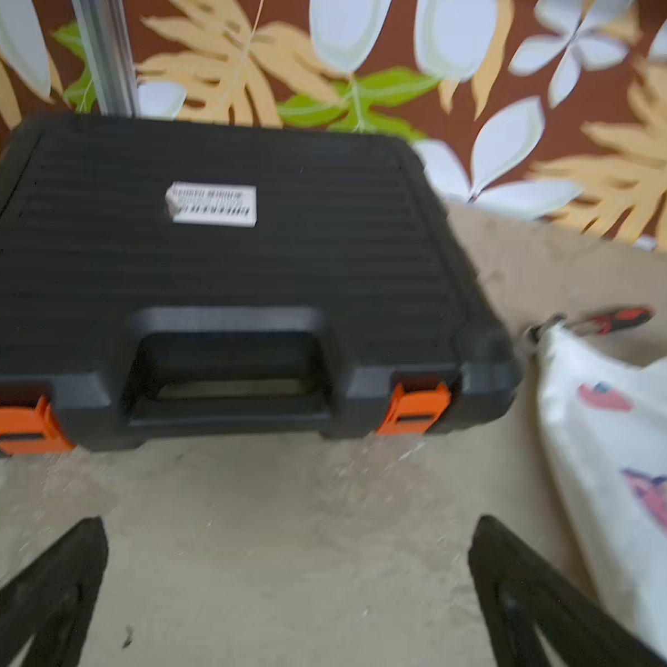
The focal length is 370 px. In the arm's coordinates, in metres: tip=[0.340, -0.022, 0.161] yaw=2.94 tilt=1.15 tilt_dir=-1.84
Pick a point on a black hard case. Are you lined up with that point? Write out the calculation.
Black hard case: pixel (200, 277)
Spot straight below the gripper: (255, 599)
Error right in the picture ≈ -0.047 m
Error up in the picture ≈ 0.149 m
Picture right, in the arm's axes = (cos(yaw), sin(yaw)) = (cos(2.94), sin(2.94)) = (-0.980, 0.200)
Picture up, in the arm's axes = (-sin(yaw), cos(yaw)) = (-0.200, -0.980)
Move = error right × picture right + error up × picture up = -0.047 × (-0.980, 0.200) + 0.149 × (-0.200, -0.980) = (0.016, -0.155) m
Goal = tip + move = (0.340, -0.022) + (0.016, -0.155) = (0.356, -0.177) m
Length of the move = √(0.016² + (-0.155)²) = 0.156 m
Lined up (within 0.02 m)? 0.156 ≥ 0.02, so no
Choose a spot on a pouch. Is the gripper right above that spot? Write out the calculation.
Pouch: pixel (661, 463)
Spot straight below the gripper: (255, 599)
Error right in the picture ≈ 0.260 m
Error up in the picture ≈ 0.066 m
Picture right, in the arm's axes = (cos(yaw), sin(yaw)) = (cos(2.94), sin(2.94)) = (-0.980, 0.200)
Picture up, in the arm's axes = (-sin(yaw), cos(yaw)) = (-0.200, -0.980)
Move = error right × picture right + error up × picture up = 0.260 × (-0.980, 0.200) + 0.066 × (-0.200, -0.980) = (-0.268, -0.013) m
Goal = tip + move = (0.340, -0.022) + (-0.268, -0.013) = (0.072, -0.035) m
Length of the move = √((-0.268)² + (-0.013)²) = 0.268 m
Lined up (within 0.02 m)? 0.268 ≥ 0.02, so no
